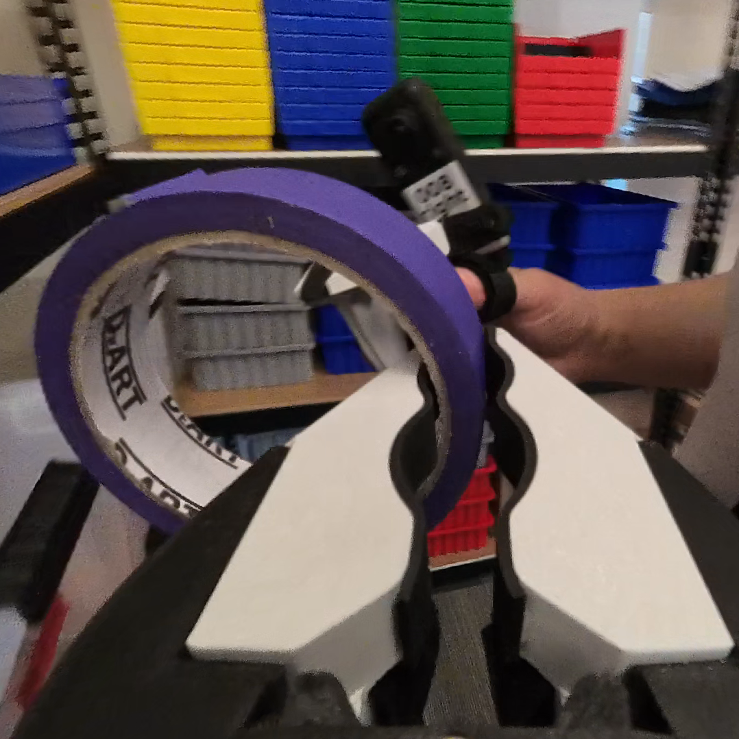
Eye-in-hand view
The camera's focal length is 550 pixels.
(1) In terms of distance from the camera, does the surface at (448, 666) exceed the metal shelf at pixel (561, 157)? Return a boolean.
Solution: true
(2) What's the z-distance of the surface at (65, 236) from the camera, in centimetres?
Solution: 69.6 cm
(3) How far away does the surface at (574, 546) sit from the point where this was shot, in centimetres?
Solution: 7.2 cm
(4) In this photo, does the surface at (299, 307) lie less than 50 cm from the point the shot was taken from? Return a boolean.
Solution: false
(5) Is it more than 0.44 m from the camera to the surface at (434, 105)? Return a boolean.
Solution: false
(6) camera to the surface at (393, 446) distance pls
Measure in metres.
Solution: 0.096 m
